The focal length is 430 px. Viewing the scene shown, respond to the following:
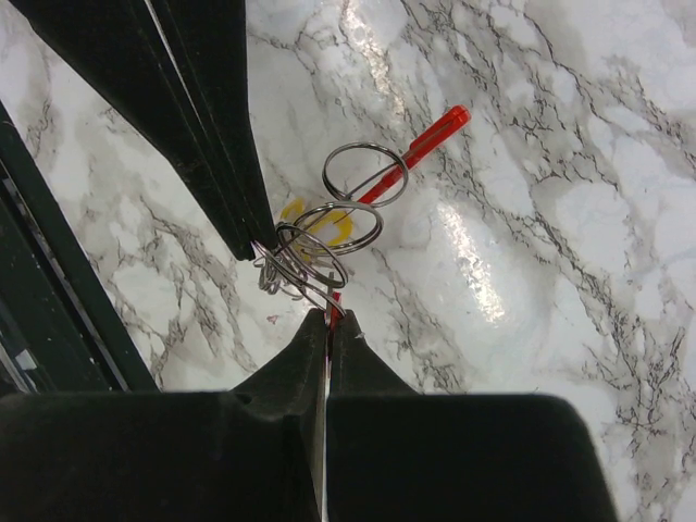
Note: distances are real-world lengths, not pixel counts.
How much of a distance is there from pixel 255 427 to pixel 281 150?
261 mm

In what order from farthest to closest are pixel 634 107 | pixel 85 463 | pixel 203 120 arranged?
pixel 634 107 → pixel 203 120 → pixel 85 463

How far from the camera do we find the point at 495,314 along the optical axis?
29.2 cm

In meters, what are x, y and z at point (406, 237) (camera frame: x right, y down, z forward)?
(0.037, -0.017, 0.288)

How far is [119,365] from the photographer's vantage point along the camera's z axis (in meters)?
0.331

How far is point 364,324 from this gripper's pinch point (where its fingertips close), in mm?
156

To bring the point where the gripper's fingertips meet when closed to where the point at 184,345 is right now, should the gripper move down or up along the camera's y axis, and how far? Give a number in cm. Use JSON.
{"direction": "down", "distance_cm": 4.2}

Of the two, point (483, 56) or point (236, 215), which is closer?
point (236, 215)

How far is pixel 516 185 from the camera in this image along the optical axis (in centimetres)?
27.6

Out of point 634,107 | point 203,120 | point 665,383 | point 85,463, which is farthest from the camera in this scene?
point 665,383

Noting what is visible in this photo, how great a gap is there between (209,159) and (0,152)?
0.316 m

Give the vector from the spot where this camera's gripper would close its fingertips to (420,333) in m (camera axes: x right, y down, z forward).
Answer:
(0.055, 0.029, 0.150)

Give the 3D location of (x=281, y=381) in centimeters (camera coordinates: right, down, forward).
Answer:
(-1.4, 2.4, 8.5)

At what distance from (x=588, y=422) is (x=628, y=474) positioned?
0.051m

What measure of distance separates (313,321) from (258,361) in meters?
0.199

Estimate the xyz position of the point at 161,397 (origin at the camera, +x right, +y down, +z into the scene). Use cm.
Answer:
(-1.5, 1.1, 3.5)

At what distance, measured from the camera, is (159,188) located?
0.297m

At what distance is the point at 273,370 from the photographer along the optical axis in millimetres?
92

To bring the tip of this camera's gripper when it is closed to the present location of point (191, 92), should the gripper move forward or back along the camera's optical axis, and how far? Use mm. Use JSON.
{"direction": "back", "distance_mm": 69}

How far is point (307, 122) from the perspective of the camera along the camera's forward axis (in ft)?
0.918

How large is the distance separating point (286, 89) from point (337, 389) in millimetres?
242

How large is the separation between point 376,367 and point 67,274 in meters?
0.314

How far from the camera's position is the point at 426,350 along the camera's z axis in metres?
0.301

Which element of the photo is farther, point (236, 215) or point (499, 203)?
point (499, 203)

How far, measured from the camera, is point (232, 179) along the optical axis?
0.311 ft

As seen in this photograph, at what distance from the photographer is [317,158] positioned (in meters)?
0.284
